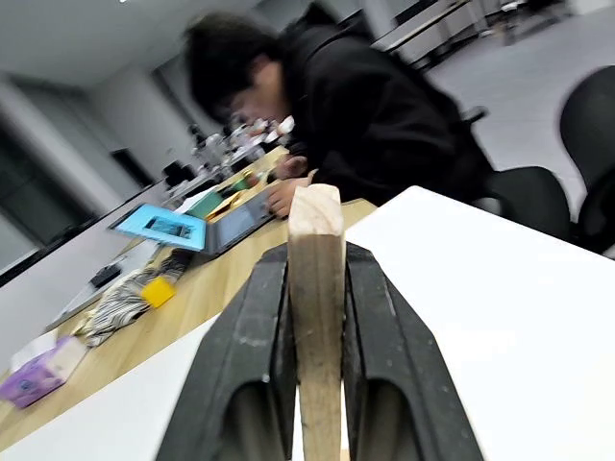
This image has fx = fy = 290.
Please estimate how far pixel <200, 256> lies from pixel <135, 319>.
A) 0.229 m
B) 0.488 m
A) 0.229 m
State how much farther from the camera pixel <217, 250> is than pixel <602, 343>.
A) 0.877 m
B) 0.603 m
B) 0.603 m
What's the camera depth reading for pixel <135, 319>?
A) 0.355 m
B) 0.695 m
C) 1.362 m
B) 0.695 m
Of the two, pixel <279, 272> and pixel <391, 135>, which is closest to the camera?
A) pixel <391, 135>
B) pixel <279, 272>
B) pixel <279, 272>
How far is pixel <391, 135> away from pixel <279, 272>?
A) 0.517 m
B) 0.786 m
A) 0.517 m
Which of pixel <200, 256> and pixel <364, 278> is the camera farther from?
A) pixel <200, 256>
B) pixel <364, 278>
A) pixel <200, 256>
